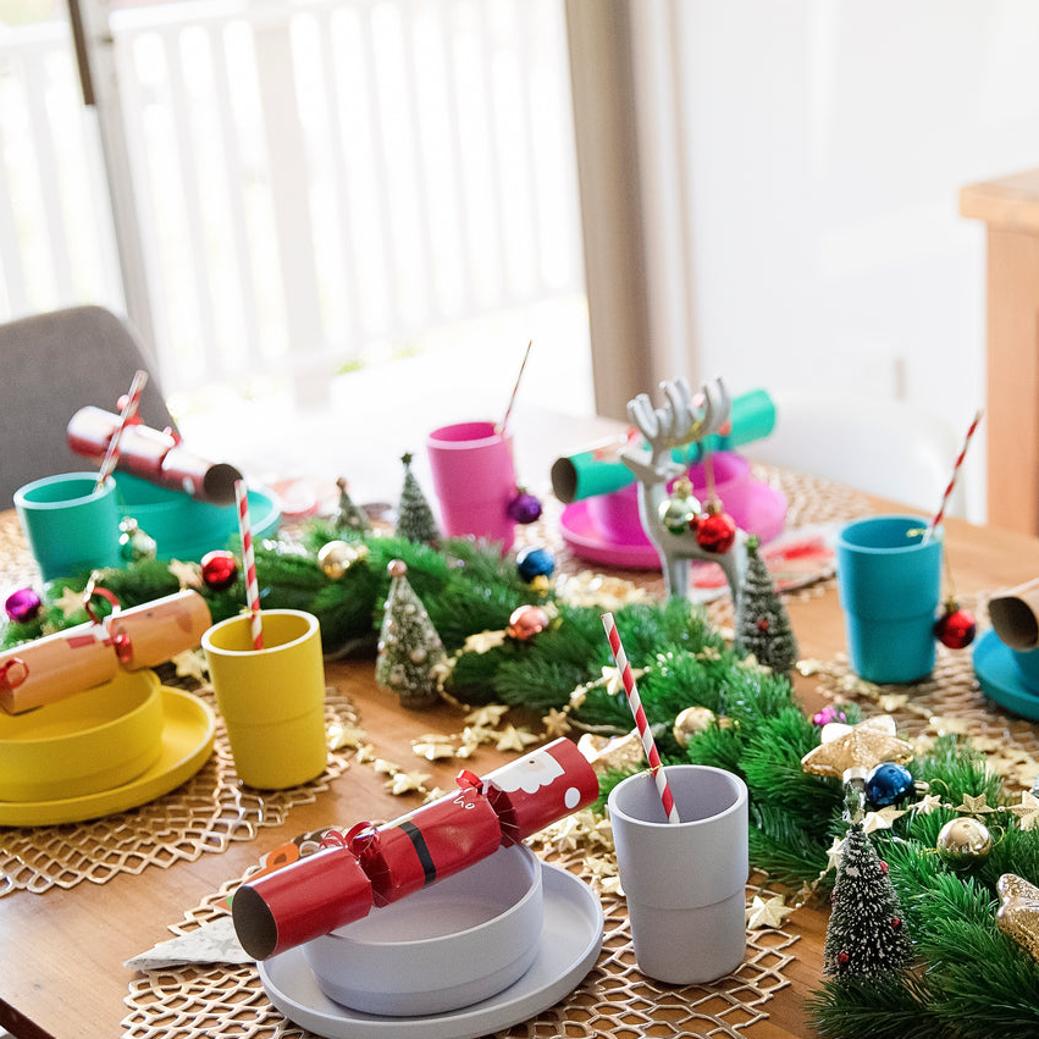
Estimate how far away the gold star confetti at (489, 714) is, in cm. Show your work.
Edge pixels: (463, 719), (509, 708)
Real size ≈ 3.4 cm
Size in the image = √((509 - 463)² + (719 - 708)²) = 47 px
Focal length ≈ 1660 px
Depth = focal length · real size / size in the image = 1660 · 3.4 / 47 = 120.1 cm
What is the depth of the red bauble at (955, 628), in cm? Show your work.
Edge pixels: (955, 606), (955, 649)
Real size ≈ 3.1 cm
Size in the image = 649 - 606 = 43 px
Depth = focal length · real size / size in the image = 1660 · 3.1 / 43 = 119.7 cm
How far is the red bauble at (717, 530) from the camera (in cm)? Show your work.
Edge pixels: (720, 511), (720, 554)
Real size ≈ 3.3 cm
Size in the image = 554 - 511 = 43 px
Depth = focal length · real size / size in the image = 1660 · 3.3 / 43 = 127.4 cm
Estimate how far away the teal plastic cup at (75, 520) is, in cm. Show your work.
Edge pixels: (60, 474), (80, 575)
Real size ≈ 8.9 cm
Size in the image = √((80 - 60)² + (575 - 474)²) = 103 px
Depth = focal length · real size / size in the image = 1660 · 8.9 / 103 = 143.4 cm
